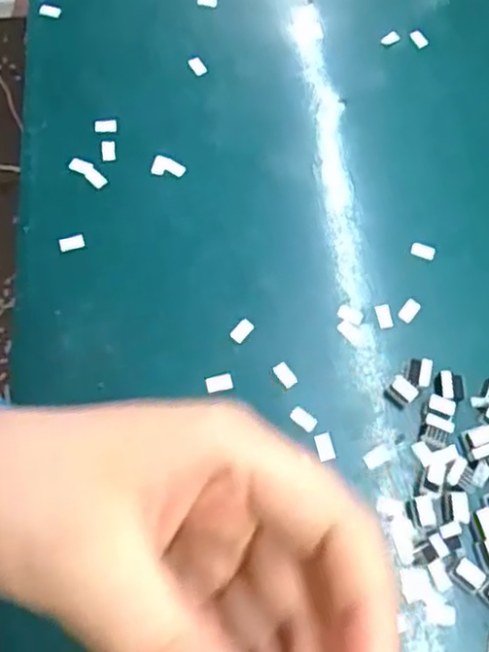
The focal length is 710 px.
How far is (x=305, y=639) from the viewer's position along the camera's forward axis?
168 millimetres

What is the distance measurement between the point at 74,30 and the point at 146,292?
17.4cm

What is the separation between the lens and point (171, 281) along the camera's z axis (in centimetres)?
35.3

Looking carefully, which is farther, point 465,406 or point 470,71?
point 470,71

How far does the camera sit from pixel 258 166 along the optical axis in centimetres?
37.6

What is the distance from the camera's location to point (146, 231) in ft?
1.186

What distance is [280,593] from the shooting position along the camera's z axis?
17.7 cm

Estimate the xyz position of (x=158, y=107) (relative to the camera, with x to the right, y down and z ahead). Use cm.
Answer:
(-4.8, -12.2, 39.0)

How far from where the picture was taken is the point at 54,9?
0.406m

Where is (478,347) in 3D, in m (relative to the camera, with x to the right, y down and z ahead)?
(0.113, 0.010, 0.344)

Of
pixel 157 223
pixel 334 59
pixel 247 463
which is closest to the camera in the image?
pixel 247 463

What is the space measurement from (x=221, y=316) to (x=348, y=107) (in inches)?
5.74

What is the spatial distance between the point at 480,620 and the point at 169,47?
1.087 ft

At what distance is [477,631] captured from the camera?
30.6 cm

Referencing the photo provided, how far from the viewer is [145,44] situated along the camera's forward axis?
40.5cm

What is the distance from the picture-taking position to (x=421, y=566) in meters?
0.314

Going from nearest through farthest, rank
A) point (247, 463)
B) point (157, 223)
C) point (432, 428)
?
point (247, 463)
point (432, 428)
point (157, 223)

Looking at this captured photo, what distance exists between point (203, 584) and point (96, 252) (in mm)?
206

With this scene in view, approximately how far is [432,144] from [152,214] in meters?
0.161

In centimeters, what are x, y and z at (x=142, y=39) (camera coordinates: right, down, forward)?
(-6.0, -16.9, 40.6)

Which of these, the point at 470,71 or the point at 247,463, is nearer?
the point at 247,463

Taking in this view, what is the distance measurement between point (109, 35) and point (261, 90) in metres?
0.098

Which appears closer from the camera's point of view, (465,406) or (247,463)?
(247,463)
